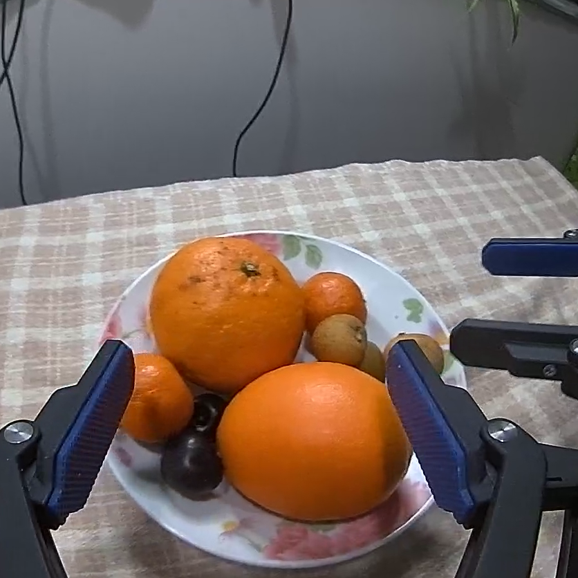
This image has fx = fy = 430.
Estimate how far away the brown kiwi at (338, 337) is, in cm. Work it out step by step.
Real size ~ 2.5 cm
Opposite edges: (311, 333), (367, 343)
Size in pixels = sqrt((367 - 311)**2 + (343 - 333)**2) = 57 px
Distance = focal length * real size / size in pixels = 430 * 2.5 / 57 = 18.9 cm
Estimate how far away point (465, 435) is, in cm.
7.3
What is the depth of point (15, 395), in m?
0.187
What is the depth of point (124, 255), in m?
0.269
